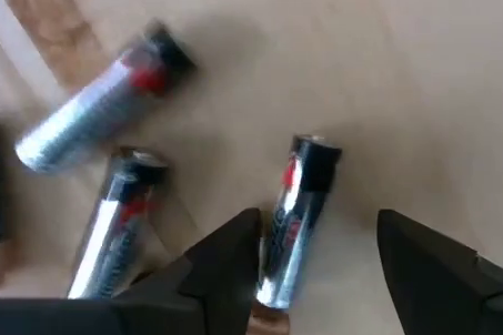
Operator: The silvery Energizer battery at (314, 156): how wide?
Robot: 0.5 inches
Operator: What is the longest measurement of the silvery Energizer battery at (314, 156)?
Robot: 2.1 inches
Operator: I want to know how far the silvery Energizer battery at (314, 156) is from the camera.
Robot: 3.9 inches
